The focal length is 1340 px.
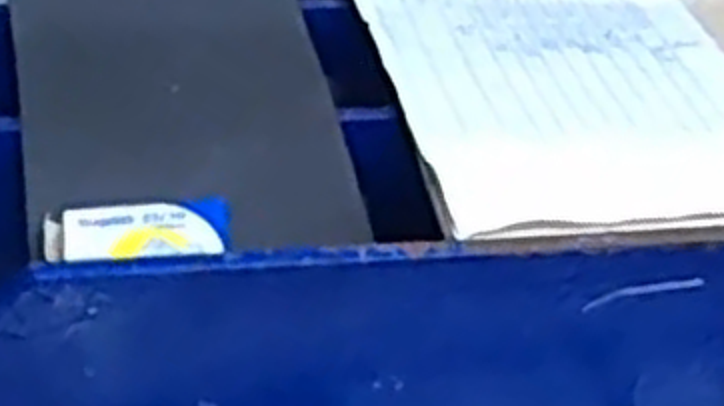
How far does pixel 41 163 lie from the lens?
27.44 inches

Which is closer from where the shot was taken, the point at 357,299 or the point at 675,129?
the point at 357,299

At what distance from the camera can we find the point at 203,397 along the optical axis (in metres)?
0.650

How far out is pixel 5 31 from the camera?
2.564 ft

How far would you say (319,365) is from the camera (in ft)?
2.126

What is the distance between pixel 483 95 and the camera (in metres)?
0.731

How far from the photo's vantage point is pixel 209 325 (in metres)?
0.630

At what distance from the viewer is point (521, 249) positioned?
617 mm

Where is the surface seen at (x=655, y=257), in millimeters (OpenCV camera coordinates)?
(138, 26, 625)

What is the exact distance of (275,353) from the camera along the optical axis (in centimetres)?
64.1

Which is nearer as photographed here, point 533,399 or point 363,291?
point 363,291

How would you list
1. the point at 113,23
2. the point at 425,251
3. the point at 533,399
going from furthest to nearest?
the point at 113,23
the point at 533,399
the point at 425,251

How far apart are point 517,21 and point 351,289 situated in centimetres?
25.7

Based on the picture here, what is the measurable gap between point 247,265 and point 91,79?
19.8 centimetres

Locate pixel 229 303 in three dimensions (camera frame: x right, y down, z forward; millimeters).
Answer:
(-60, 46, 623)

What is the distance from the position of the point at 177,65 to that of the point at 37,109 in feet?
0.265

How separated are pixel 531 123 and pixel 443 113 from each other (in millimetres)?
48

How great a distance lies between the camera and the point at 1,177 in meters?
0.731

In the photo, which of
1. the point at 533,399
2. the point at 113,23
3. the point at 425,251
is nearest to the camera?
the point at 425,251

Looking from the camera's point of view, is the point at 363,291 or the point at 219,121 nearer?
the point at 363,291

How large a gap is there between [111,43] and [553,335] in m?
0.306

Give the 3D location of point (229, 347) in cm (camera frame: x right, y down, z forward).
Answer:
(-6.2, 6.7, 63.8)

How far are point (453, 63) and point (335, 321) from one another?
0.640 feet
